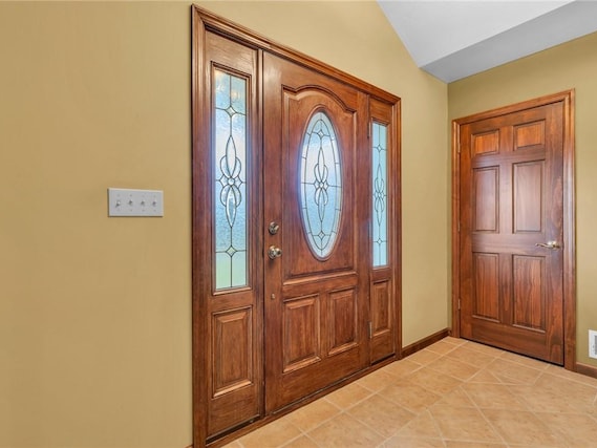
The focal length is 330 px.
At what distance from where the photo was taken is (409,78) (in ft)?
9.35

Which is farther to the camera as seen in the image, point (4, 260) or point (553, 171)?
point (553, 171)

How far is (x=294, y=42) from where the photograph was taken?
203 cm

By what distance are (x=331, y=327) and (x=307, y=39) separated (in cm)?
192

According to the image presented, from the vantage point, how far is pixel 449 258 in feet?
10.7

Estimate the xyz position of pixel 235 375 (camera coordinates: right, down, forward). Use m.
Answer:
(-0.35, 0.83, 1.80)

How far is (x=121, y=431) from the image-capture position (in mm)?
1423

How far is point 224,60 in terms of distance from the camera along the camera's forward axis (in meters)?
1.74

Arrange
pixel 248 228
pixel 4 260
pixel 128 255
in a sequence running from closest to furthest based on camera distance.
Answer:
pixel 4 260 → pixel 128 255 → pixel 248 228

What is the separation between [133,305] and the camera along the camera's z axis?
145cm

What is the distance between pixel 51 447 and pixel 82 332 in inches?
17.3

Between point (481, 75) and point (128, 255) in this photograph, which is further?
point (481, 75)

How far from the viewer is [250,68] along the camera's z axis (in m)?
1.84

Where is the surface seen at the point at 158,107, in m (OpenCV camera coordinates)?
(-0.64, -0.54, 1.51)

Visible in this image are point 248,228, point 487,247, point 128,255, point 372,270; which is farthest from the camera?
point 487,247

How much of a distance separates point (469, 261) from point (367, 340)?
4.56ft

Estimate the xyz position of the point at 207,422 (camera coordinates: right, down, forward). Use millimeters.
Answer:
(-468, 1016, 1677)

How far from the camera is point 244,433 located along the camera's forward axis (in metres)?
1.80

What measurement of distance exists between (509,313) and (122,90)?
329 cm

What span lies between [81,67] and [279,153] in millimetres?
1013

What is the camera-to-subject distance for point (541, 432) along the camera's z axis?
1763 millimetres

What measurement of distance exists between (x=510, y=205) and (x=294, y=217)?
205cm

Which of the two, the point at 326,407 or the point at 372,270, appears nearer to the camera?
the point at 326,407
